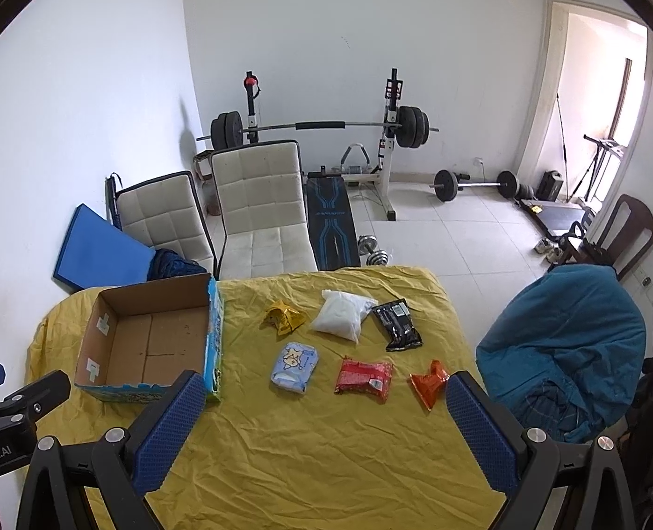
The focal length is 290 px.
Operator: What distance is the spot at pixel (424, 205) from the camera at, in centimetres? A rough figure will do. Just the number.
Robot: 227
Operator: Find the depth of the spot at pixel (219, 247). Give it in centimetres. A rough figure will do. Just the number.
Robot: 130
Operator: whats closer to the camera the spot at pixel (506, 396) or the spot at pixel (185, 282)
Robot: spot at pixel (185, 282)
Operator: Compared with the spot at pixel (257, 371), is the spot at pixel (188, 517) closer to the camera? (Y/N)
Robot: Y
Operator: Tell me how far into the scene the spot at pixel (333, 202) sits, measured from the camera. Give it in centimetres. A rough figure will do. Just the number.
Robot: 193
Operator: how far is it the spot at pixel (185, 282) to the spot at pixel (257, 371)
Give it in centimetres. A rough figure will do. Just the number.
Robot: 25
